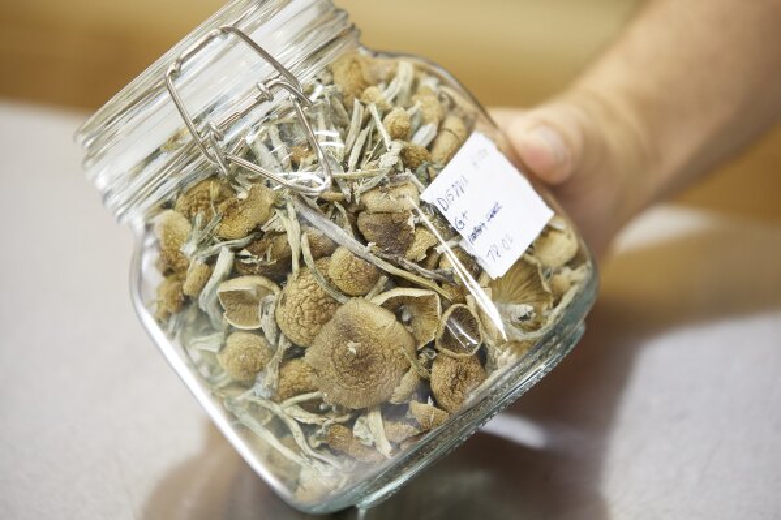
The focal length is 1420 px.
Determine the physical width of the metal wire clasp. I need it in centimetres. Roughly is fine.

3 cm

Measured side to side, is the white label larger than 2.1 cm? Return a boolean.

True

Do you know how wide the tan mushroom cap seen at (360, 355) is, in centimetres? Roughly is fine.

3 cm

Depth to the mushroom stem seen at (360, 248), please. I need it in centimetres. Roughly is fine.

38 cm

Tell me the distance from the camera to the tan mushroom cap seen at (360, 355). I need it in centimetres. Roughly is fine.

38 cm

